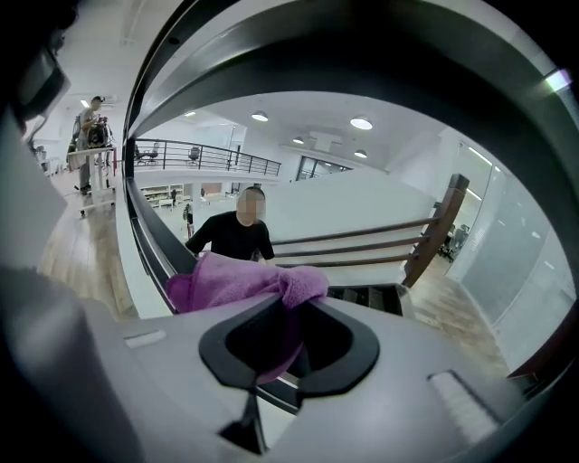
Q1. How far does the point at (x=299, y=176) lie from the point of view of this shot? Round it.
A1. 7.9 meters

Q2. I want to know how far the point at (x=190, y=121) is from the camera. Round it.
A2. 5.3 meters

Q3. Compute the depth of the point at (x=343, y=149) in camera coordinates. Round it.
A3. 5.7 meters

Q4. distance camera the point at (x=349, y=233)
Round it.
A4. 1.4 meters

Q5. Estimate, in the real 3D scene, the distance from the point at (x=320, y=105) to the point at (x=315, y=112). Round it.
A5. 0.6 meters

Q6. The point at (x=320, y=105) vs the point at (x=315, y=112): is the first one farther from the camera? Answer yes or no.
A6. no

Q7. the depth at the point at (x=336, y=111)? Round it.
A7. 3.8 meters

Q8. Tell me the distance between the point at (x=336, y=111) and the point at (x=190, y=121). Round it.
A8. 7.7 meters

